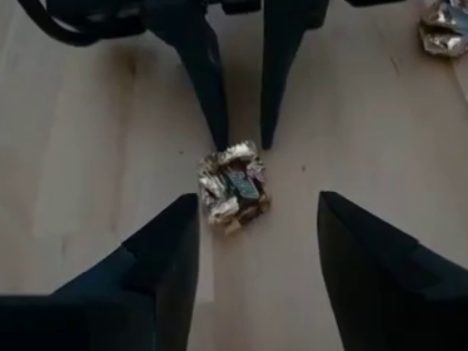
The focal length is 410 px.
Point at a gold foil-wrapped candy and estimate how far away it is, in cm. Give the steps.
Position in the image: (235, 199)
Endpoints: (220, 152), (247, 223)
Span in pixels = sqrt((247 - 220)^2 + (223 - 152)^2) = 76 px
Real span ≈ 3.7 cm
Depth = focal length * real span / span in pixels = 410 * 3.7 / 76 = 20.0 cm
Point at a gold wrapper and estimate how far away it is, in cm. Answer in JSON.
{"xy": [449, 24], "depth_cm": 22.4}
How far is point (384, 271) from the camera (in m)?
0.067
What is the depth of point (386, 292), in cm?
6.7
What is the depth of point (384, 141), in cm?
21.0
